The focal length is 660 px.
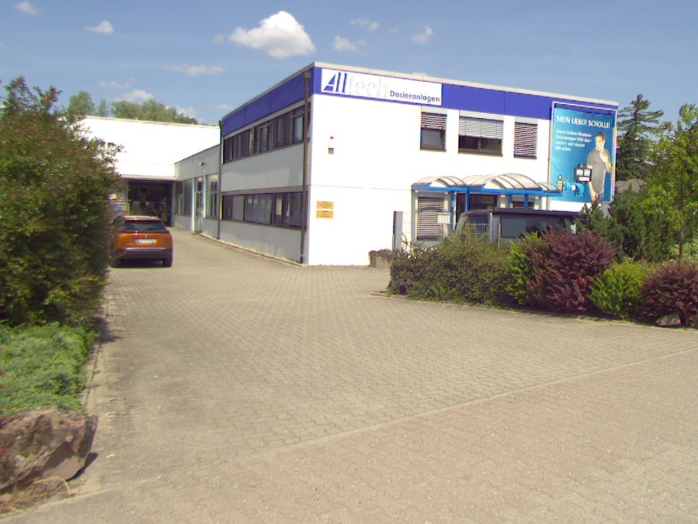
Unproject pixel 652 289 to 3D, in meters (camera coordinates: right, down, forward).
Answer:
(4.60, 0.40, 9.91)

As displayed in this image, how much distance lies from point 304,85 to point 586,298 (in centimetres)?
1432

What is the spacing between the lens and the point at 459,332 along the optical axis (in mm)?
8831

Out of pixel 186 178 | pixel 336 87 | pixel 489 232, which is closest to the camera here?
pixel 489 232

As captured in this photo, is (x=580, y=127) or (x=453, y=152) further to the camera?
(x=580, y=127)

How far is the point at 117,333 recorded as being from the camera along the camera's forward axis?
848 cm

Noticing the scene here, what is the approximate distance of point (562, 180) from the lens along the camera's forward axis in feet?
83.1

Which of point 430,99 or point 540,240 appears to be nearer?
point 540,240

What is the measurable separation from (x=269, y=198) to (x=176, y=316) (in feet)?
55.5

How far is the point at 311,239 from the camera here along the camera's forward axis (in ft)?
71.5

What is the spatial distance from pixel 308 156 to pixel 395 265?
9227 mm

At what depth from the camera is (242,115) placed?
3091cm

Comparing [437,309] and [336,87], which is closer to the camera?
[437,309]

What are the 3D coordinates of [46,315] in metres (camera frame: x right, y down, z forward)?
(-3.02, 0.51, 6.80)

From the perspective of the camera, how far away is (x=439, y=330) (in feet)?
29.4

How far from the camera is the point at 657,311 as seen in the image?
32.0 ft

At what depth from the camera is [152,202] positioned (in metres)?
60.4

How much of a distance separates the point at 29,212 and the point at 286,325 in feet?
13.0

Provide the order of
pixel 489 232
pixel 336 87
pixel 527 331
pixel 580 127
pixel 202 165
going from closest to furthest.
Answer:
pixel 527 331 → pixel 489 232 → pixel 336 87 → pixel 580 127 → pixel 202 165

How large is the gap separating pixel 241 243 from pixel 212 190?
8.46 meters

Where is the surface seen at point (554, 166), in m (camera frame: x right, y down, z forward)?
(7.90, -3.56, 25.09)

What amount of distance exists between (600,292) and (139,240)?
46.5 ft

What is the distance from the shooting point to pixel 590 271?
10.6 meters
